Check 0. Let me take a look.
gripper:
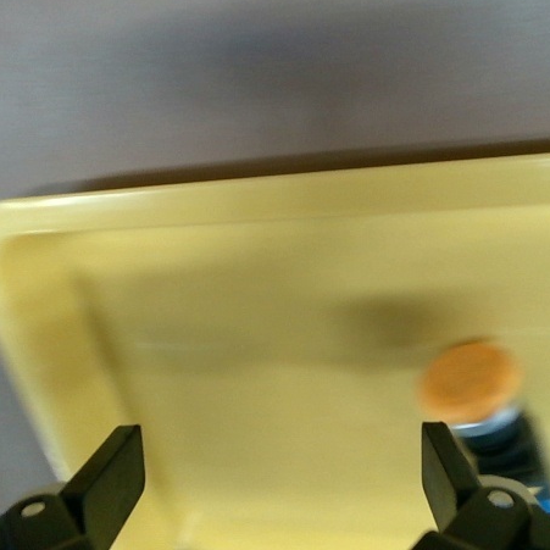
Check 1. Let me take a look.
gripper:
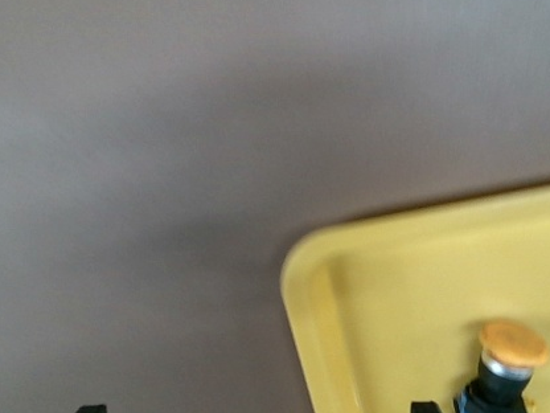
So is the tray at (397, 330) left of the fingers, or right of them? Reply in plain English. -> The lateral correction needed for the tray at (397, 330) is to the right.
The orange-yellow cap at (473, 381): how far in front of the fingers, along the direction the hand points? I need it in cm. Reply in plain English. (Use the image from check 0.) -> The remaining forward travel before the fingers are even with the orange-yellow cap at (473, 381) is 1.6 cm.
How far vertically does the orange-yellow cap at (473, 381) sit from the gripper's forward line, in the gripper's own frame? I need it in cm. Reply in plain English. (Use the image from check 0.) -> In the gripper frame, the vertical correction needed to align with the orange-yellow cap at (473, 381) is 1.1 cm up.
